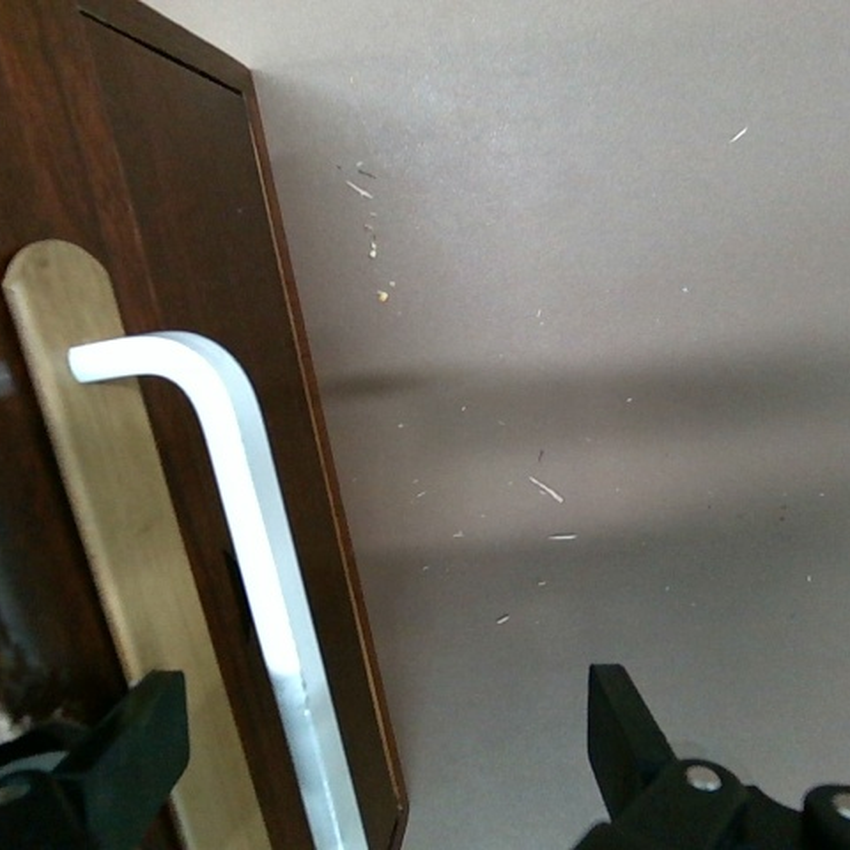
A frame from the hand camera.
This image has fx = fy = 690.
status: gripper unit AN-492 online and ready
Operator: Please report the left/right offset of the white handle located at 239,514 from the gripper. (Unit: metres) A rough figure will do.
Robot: 0.03 m left.
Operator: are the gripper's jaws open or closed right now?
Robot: wide open
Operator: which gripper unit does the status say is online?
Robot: the status says unit AN-492 is online.
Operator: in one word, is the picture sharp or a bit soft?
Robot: soft
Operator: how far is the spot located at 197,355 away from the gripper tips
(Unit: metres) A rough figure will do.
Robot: 0.09 m.
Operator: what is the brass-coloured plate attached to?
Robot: the dark brown wooden panel
